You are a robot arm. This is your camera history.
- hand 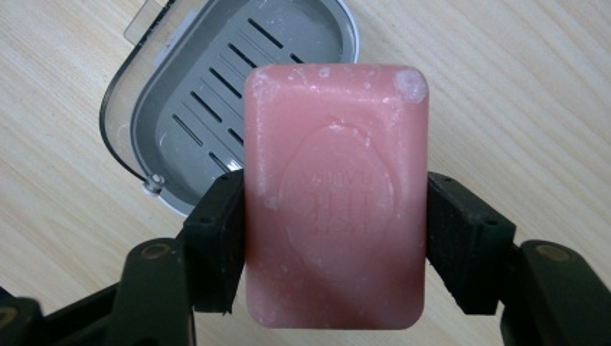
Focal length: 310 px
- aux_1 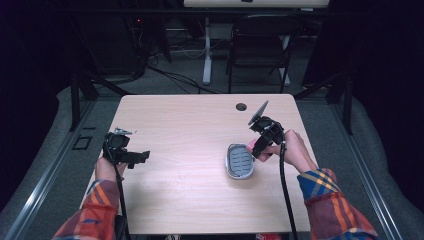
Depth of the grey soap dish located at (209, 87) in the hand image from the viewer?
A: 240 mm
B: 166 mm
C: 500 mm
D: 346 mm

B

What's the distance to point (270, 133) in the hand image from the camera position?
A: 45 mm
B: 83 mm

B

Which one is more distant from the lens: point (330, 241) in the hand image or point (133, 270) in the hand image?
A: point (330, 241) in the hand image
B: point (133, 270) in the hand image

A

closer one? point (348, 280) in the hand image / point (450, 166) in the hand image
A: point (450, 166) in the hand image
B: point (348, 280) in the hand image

B

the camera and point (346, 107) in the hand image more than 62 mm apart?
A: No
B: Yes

B

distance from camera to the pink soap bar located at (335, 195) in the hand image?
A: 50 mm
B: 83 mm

B

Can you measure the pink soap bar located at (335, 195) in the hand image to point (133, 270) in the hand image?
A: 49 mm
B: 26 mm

A

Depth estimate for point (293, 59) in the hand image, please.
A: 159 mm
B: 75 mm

A

